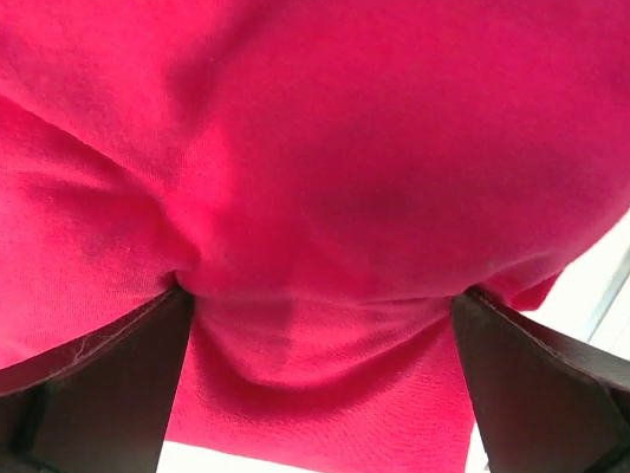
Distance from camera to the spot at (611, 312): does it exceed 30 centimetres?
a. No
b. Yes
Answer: a
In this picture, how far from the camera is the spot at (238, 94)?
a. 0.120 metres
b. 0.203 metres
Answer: a
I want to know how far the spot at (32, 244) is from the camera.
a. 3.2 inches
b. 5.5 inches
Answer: b
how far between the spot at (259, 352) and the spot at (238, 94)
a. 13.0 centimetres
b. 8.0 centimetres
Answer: b
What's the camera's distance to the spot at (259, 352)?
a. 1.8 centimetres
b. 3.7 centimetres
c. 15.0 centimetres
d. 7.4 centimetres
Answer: c
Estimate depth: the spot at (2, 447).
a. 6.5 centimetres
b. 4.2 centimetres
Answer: a
